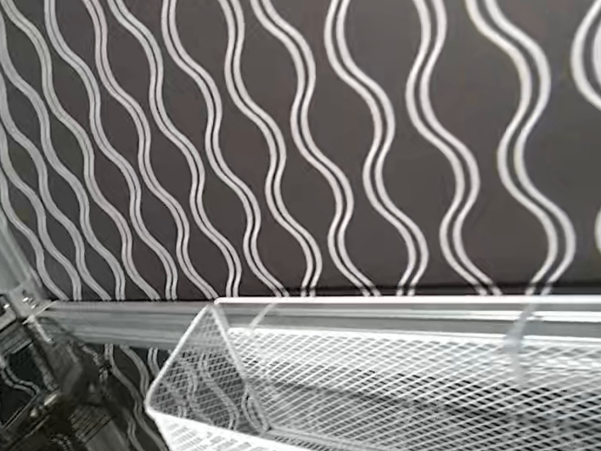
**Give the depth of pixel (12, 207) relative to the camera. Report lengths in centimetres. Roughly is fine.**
Estimated at 62 cm.

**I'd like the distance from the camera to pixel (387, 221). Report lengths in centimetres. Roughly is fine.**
Estimated at 38 cm.

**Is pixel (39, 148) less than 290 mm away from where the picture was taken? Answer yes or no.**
No.

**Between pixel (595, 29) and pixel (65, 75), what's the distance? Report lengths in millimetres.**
roughly 389 mm

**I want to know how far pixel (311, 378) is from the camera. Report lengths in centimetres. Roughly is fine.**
I'd estimate 39 cm.

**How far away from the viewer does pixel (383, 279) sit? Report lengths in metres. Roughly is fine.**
It's roughly 0.39 m from the lens.

